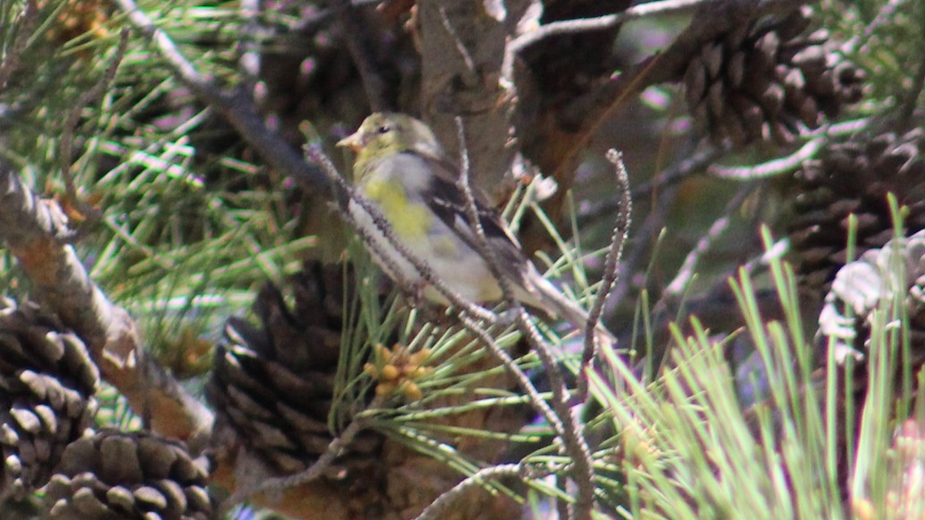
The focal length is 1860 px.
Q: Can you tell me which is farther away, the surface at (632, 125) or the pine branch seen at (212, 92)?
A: surface at (632, 125)
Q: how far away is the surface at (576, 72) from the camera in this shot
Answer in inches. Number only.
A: 30
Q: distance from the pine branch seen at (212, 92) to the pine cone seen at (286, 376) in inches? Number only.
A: 5
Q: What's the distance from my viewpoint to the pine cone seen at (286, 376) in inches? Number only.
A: 26
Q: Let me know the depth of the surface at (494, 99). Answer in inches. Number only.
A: 26
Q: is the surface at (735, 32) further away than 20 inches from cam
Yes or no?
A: yes
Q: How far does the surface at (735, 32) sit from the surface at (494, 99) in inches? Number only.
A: 4
